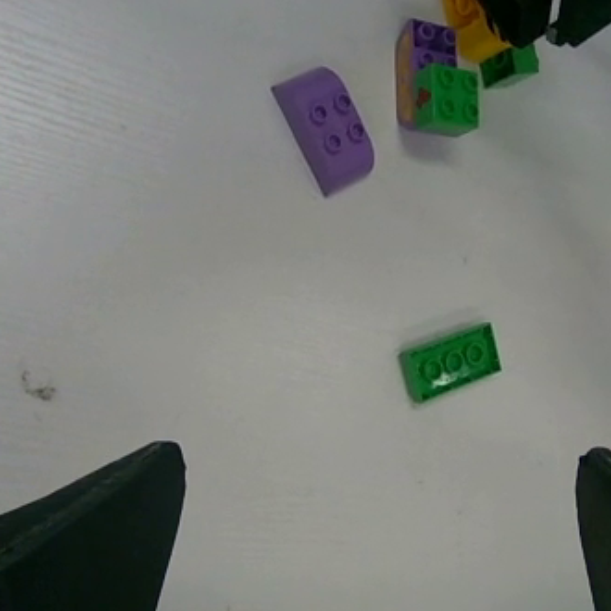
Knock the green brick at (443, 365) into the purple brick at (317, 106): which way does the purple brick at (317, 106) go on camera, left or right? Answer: Left.
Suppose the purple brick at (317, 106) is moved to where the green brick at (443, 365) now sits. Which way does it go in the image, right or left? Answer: Right.
